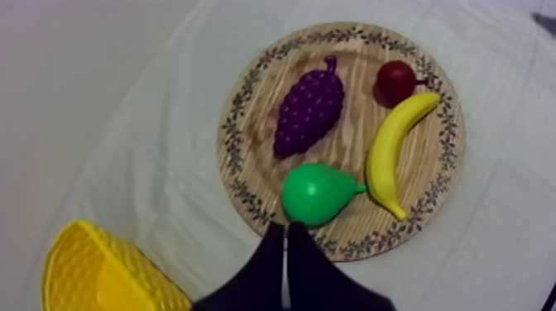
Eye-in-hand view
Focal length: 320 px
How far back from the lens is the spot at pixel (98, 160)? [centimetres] 54.0 cm.
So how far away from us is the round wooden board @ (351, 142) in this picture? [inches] 15.8 in.
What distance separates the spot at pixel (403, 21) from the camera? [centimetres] 42.5 cm.
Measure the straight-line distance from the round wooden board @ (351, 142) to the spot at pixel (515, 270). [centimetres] 27.4 cm.
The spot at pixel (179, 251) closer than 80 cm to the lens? Yes.
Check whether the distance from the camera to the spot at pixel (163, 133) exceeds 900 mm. No.
